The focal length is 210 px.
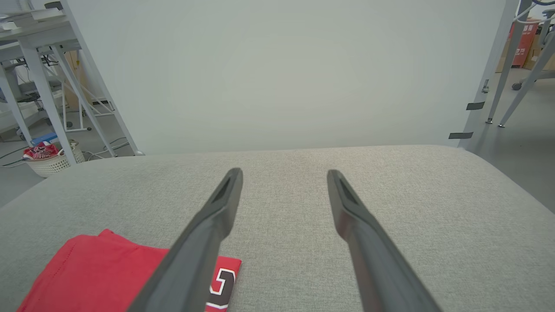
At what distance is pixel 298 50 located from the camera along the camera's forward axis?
0.59 meters

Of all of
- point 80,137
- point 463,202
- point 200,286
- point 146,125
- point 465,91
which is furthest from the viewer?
point 80,137

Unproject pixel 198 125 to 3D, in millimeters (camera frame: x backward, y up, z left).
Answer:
(-774, 107, 282)

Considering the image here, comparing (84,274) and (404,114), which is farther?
(404,114)

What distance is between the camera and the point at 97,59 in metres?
0.70

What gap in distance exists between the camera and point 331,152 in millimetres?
488

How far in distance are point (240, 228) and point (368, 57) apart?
54.3 cm

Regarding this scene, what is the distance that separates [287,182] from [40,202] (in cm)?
53.0

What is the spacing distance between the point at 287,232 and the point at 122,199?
0.33 metres

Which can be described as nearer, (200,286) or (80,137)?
(200,286)

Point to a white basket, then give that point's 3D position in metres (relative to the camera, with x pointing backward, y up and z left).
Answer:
[49,162], at (-1.236, -0.050, 1.378)

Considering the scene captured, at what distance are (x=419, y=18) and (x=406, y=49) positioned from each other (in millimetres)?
72

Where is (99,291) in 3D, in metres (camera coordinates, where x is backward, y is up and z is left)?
(-0.218, -0.147, 0.189)

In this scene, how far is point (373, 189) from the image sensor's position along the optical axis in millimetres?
355

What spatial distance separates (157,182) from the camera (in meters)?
0.44

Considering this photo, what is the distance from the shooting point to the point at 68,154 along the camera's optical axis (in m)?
1.14

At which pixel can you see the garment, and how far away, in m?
(96,272), 0.234 m

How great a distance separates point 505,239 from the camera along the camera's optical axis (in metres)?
0.26

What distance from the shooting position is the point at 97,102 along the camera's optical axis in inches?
108.04
